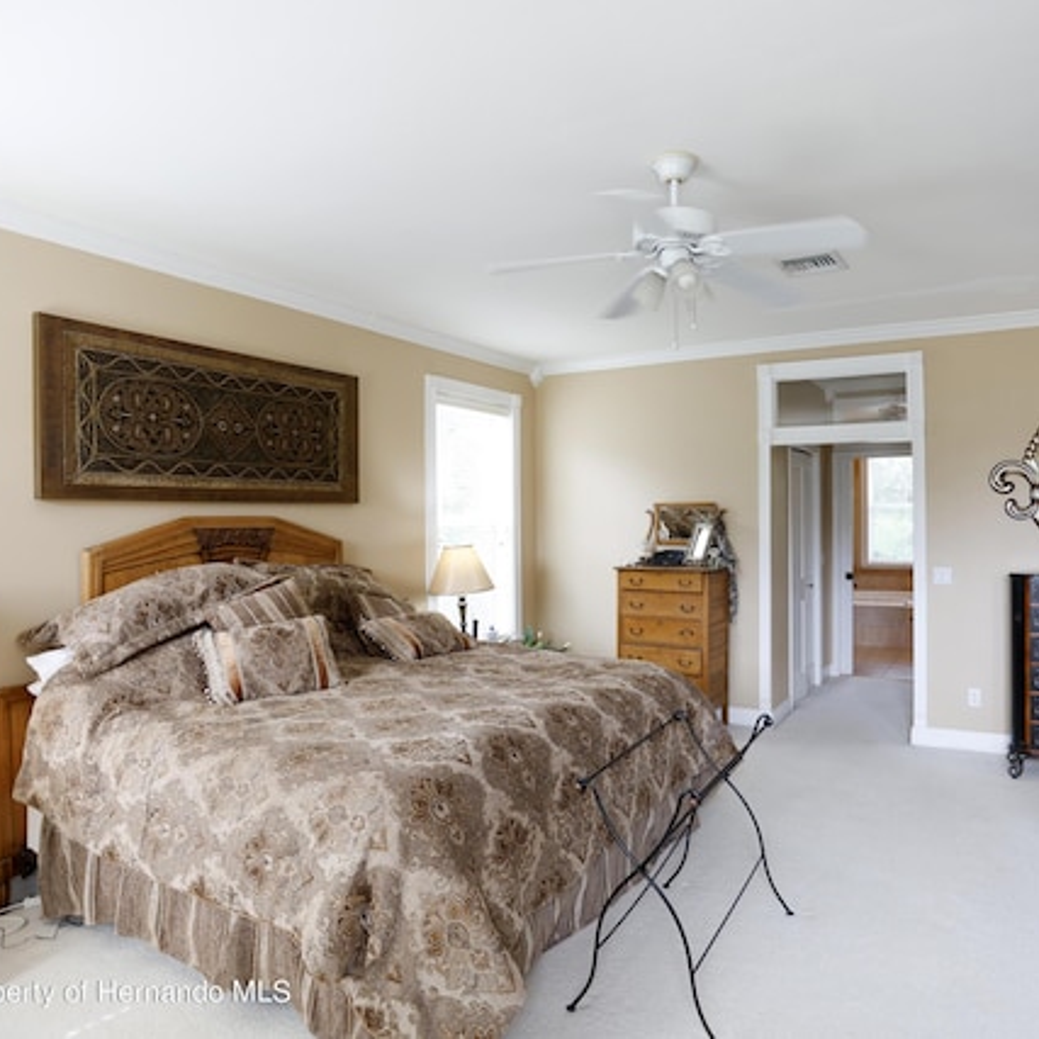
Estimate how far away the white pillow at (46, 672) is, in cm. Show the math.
Edges: (68, 647), (27, 689)
Physical size ≈ 22.7 cm
Size in the image = √((68 - 27)² + (689 - 647)²) = 59 px
Focal length ≈ 800 px
Depth = focal length · physical size / size in the image = 800 · 22.7 / 59 = 307.8 cm
